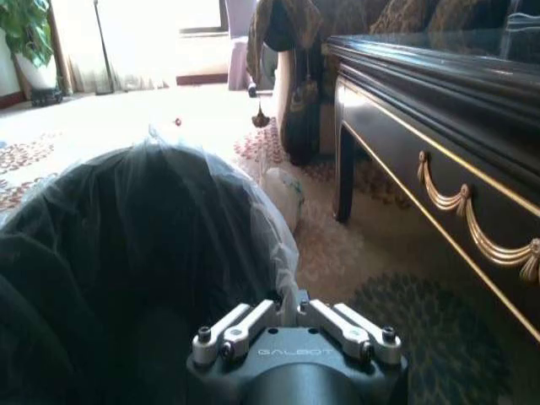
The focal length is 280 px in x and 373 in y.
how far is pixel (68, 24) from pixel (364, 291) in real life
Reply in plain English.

The actual distance between pixel (364, 291) and pixel (68, 24) is close to 4.27 metres.

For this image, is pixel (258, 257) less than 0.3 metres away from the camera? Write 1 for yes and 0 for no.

1

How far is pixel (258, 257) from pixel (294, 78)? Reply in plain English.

Measured in 3D, the distance from pixel (258, 257) to pixel (294, 78) is 1.28 metres.

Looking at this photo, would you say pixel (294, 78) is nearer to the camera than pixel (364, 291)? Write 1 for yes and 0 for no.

0

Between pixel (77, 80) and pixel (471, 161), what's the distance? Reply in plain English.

The actual distance between pixel (77, 80) and pixel (471, 161) is close to 4.49 metres.

